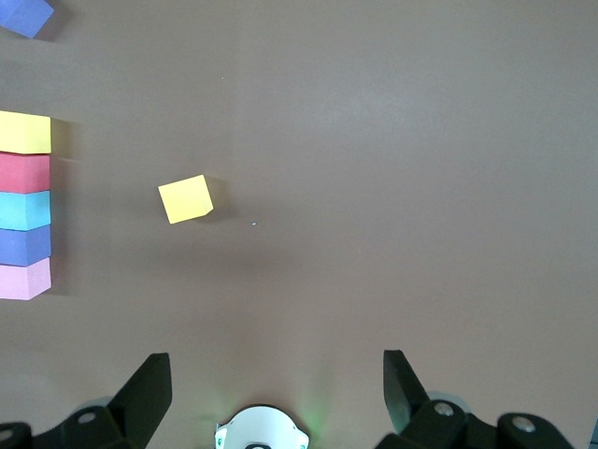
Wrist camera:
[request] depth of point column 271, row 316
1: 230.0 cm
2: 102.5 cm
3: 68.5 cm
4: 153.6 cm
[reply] 3
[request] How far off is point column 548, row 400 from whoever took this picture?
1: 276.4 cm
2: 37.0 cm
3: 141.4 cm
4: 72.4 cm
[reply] 4
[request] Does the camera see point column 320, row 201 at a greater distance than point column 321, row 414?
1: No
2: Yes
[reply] 1
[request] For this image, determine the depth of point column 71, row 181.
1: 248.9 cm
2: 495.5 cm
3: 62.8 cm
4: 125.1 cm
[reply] 3
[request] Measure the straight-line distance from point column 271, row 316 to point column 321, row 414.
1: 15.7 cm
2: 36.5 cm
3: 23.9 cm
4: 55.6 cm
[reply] 3
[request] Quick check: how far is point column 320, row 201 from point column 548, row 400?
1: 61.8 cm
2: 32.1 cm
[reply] 1
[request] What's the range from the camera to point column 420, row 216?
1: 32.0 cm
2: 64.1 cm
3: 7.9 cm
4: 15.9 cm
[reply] 2
